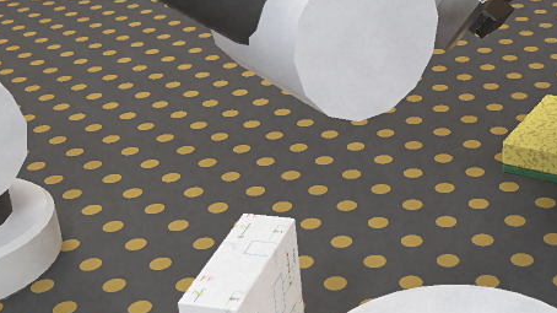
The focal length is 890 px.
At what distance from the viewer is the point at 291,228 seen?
440 mm

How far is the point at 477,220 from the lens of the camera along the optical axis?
0.596 meters

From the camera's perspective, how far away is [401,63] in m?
0.475

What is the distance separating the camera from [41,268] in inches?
23.02
